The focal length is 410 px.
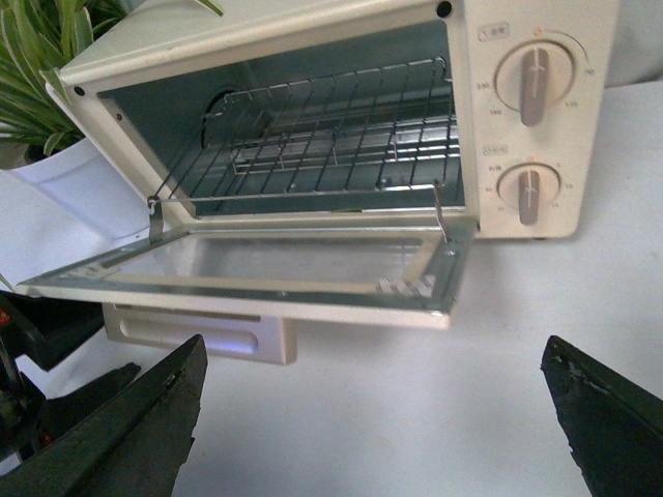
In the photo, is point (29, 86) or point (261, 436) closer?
point (261, 436)

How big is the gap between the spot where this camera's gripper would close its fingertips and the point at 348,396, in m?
0.206

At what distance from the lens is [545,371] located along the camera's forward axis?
0.100m

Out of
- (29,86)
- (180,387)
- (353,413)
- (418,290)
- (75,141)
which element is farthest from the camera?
(75,141)

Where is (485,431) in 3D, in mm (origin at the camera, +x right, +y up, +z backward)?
(93, -108, -249)

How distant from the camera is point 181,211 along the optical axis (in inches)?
15.37

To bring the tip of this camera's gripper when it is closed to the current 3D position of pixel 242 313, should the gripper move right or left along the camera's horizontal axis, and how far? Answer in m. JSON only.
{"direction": "left", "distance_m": 0.056}

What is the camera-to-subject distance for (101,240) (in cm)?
51.8

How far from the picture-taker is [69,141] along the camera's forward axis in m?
0.430

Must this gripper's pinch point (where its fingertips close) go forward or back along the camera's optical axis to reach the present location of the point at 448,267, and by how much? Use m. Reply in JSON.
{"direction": "forward", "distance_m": 0.137}

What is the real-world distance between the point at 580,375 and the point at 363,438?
0.210 metres

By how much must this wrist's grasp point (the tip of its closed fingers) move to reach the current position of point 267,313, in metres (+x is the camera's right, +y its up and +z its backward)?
(-0.042, -0.009, -0.115)

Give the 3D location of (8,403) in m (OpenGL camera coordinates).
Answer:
(-0.216, -0.100, -0.273)

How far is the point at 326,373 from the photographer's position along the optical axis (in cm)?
30.7

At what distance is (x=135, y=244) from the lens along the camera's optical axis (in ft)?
1.233

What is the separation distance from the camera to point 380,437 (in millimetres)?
266

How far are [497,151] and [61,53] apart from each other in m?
0.380

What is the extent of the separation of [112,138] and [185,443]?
313mm

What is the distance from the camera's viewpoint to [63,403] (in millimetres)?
306

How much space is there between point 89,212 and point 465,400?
0.431m

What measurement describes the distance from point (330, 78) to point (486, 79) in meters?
0.259

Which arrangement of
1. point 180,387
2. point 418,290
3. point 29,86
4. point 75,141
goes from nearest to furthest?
point 180,387 → point 418,290 → point 29,86 → point 75,141

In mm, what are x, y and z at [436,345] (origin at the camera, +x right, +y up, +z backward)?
(74, -66, -294)

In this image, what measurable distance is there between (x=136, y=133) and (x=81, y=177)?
128 millimetres

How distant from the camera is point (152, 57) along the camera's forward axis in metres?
0.255

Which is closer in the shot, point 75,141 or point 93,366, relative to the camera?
point 93,366

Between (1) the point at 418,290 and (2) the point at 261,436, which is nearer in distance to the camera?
(1) the point at 418,290
